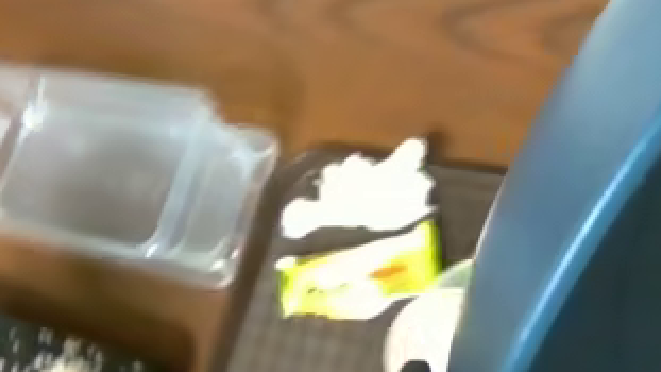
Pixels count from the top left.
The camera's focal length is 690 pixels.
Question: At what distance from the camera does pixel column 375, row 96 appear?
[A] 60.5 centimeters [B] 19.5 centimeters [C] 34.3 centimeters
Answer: [A] 60.5 centimeters

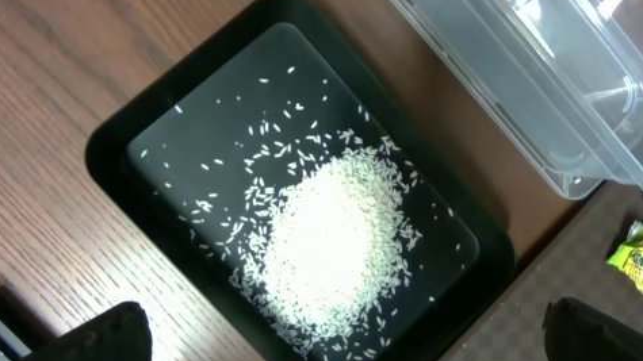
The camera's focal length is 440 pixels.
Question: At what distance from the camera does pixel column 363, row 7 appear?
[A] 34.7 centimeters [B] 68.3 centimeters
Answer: [A] 34.7 centimeters

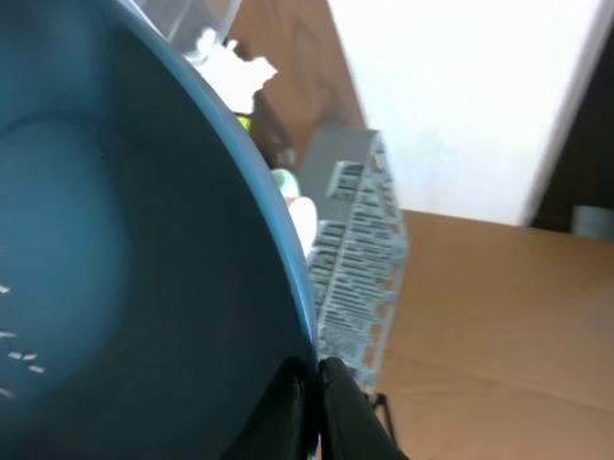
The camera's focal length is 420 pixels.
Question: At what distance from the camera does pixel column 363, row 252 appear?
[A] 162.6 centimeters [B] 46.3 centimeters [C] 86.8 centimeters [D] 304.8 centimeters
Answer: [C] 86.8 centimeters

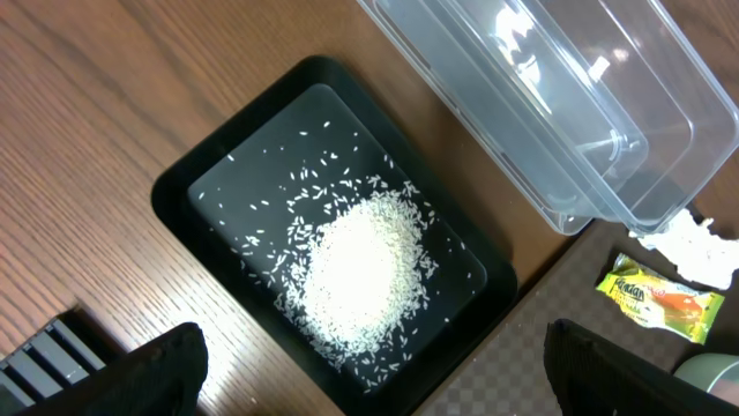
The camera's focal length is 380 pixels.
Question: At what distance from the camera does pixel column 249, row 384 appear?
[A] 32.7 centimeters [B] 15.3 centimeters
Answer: [A] 32.7 centimeters

